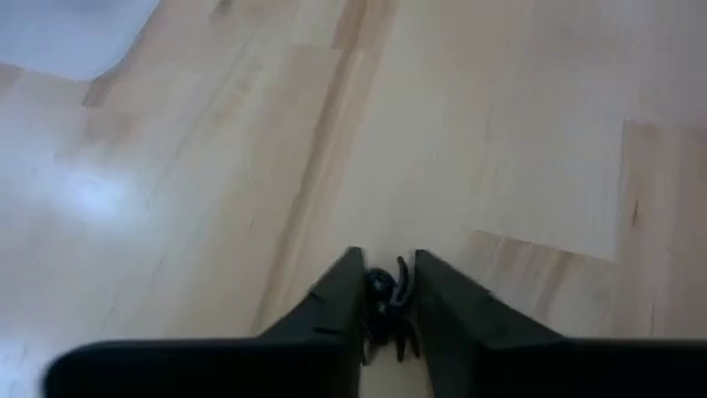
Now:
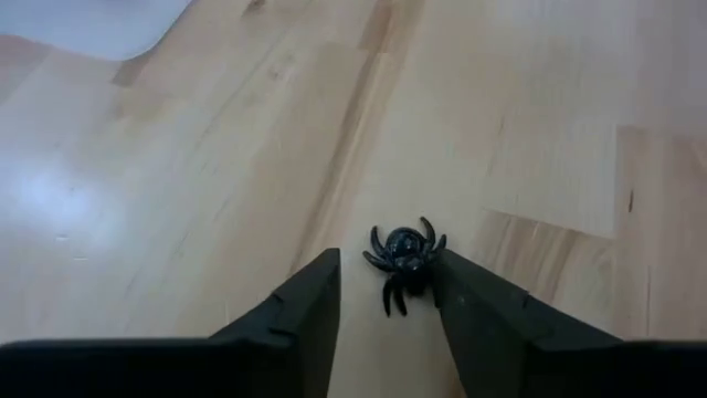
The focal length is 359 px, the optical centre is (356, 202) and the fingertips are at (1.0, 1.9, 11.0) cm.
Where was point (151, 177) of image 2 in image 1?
[124, 205]
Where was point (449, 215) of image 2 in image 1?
[431, 235]
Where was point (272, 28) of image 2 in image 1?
[241, 30]
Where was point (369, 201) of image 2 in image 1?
[344, 225]
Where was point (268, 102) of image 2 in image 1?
[238, 117]
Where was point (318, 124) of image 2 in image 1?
[289, 139]
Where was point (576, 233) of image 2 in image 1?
[569, 255]
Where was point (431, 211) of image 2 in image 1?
[411, 234]
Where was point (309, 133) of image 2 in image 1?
[280, 150]
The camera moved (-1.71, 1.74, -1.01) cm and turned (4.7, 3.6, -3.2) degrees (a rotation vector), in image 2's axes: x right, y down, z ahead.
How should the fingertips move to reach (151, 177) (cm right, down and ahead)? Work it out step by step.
In image 1: (124, 205)
Lens distortion: small
With the camera's turn undone = (124, 205) rotated by (-4.7, -3.6, 3.2) degrees = (89, 221)
Shift in x = 89 - 151 = -62 px
Pixels from centre = 89 - 356 = -267 px
Depth = (focal length * move right - pixels from centre * move ahead) / shift = (359 * (-1.71) - (-267) * (-1.01)) / (-62) = (-613.89 - 269.67) / (-62) = -883.56 / (-62) = 14.3 cm
Right of the camera = (x - centre x) * depth / focal length = (151 - 356) * 14.3 / 359 = -8.2 cm
Down from the camera = (y - centre y) * depth / focal length = (177 - 202) * 14.3 / 359 = -1.0 cm
From the fingertips = (right, down, depth) - fingertips = (-8.2, -1.0, 14.3) - (1.0, 1.9, 11.0) = (-9.2, -2.9, 3.3) cm
Between the fingers? no
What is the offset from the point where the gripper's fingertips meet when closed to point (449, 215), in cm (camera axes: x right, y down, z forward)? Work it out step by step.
In image 1: (431, 235)
Lens distortion: small
With the camera's turn undone = (431, 235) rotated by (-4.7, -3.6, 3.2) degrees = (406, 268)
Shift in y = 268 - 215 = 53 px
Pixels from centre = 268 - 202 = 66 px
Depth = (focal length * move down - pixels from centre * move ahead) / shift = (359 * 1.74 - 66 * (-1.01)) / 53 = (624.66 - (-66.66)) / 53 = 691.32 / 53 = 13.0 cm
Right of the camera = (x - centre x) * depth / focal length = (449 - 356) * 13.0 / 359 = 3.4 cm
Down from the camera = (y - centre y) * depth / focal length = (215 - 202) * 13.0 / 359 = 0.5 cm
From the fingertips = (right, down, depth) - fingertips = (3.4, 0.5, 13.0) - (1.0, 1.9, 11.0) = (2.4, -1.4, 2.0) cm
Between the fingers? no
